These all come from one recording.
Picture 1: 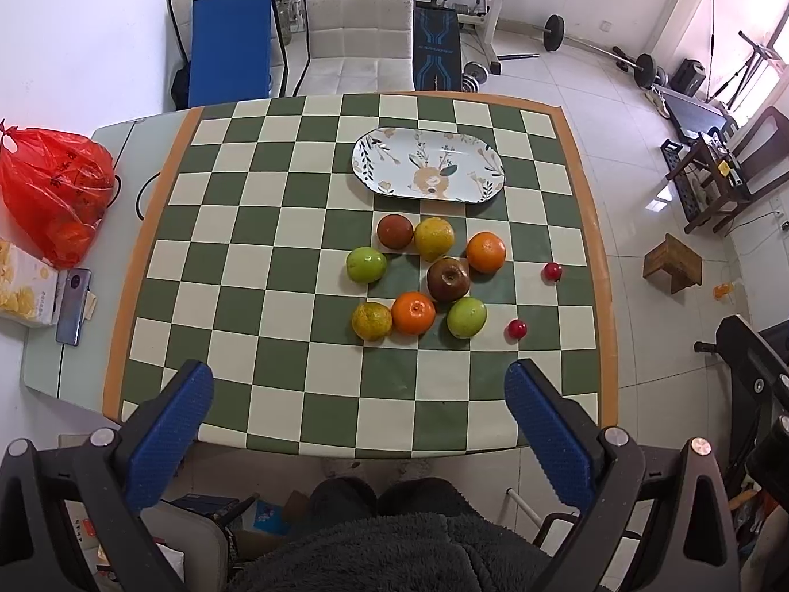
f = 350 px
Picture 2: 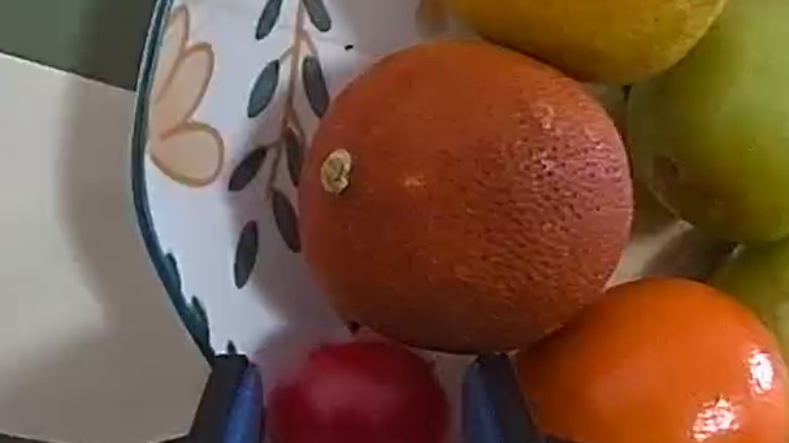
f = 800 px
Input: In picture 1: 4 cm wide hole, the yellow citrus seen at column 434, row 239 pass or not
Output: nope
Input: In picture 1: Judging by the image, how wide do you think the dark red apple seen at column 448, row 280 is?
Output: about 6.5 cm
